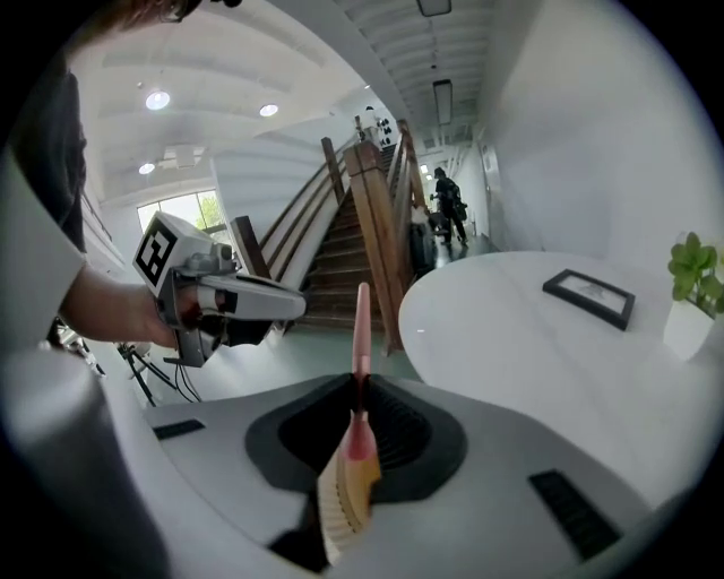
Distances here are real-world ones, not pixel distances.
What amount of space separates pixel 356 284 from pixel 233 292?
167.1cm

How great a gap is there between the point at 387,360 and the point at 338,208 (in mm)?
2591

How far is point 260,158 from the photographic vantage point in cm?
160.0

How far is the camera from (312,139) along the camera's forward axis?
7.890 feet

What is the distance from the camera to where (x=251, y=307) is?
0.479ft

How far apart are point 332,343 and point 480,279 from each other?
1380 millimetres

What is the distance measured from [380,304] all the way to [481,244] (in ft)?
10.95

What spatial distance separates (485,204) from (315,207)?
348.4 centimetres

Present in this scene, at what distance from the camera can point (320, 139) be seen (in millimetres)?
2589

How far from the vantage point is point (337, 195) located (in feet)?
9.45

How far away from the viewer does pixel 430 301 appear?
11.67 inches

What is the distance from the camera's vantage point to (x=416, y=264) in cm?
218.8

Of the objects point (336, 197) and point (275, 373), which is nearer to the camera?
point (275, 373)

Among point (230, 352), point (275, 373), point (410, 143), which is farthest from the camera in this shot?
point (410, 143)

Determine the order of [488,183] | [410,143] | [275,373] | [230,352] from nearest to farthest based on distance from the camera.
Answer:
[275,373], [230,352], [410,143], [488,183]

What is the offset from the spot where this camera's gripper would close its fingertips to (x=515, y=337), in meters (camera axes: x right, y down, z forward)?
(0.194, 0.006, 0.059)

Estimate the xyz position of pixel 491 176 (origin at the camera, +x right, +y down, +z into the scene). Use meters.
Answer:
(2.258, -2.009, 2.267)

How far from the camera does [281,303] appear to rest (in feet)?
0.52

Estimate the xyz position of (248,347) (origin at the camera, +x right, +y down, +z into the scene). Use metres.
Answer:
(-1.319, 0.659, 1.665)

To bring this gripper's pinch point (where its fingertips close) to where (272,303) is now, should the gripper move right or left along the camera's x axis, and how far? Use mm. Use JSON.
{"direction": "left", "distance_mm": 83}

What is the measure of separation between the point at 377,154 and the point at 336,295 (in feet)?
4.20

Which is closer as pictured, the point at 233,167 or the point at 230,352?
the point at 233,167

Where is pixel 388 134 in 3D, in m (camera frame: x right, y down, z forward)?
(0.845, -5.418, 4.646)

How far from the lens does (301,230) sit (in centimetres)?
214.4

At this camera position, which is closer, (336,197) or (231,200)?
(231,200)

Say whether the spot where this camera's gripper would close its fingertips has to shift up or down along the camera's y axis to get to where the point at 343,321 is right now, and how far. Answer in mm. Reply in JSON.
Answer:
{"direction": "down", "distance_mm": 238}

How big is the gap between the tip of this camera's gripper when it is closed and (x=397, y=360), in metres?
1.20
